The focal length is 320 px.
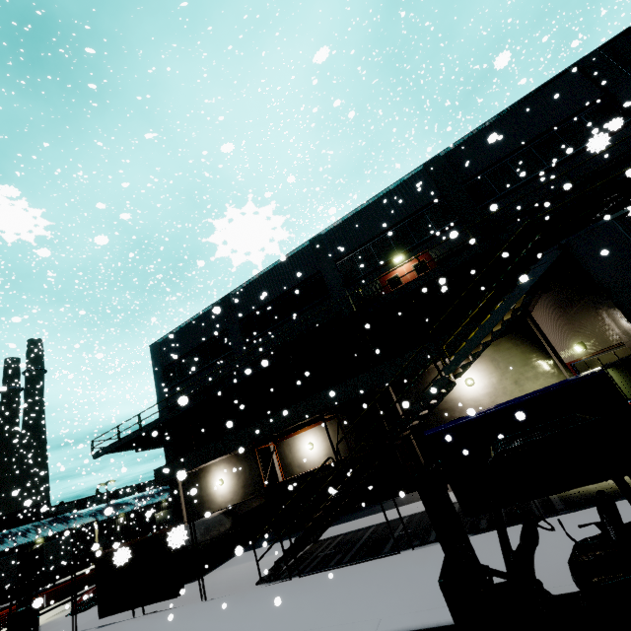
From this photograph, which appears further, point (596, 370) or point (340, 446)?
point (340, 446)

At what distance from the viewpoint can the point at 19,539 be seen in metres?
40.6

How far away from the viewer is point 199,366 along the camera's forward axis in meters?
23.2

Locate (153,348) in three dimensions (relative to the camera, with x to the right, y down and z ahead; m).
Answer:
(-13.15, 2.68, 25.58)

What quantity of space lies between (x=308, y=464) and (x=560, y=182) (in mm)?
19023

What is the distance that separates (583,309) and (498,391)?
258 inches

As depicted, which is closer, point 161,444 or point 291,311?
point 291,311

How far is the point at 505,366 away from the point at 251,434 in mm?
13627

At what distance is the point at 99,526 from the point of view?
187ft

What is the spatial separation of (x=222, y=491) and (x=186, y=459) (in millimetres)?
2994

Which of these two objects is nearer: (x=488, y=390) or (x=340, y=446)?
(x=488, y=390)

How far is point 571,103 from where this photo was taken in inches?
603

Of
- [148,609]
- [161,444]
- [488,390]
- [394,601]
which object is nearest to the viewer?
[394,601]

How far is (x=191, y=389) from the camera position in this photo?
902 inches

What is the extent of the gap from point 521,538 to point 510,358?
1282 centimetres

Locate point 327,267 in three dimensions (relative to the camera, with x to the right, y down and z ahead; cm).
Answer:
(76, -296, 1952)

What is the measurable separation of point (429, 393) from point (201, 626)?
7718 mm

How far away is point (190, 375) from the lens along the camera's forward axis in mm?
23297

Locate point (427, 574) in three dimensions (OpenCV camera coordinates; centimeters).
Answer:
(204, 471, 574)

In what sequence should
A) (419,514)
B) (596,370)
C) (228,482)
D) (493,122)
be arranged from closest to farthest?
1. (596,370)
2. (419,514)
3. (493,122)
4. (228,482)

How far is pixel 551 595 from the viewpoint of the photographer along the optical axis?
11.0 feet

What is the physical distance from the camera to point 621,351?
8297 mm

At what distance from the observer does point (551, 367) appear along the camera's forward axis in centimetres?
1349
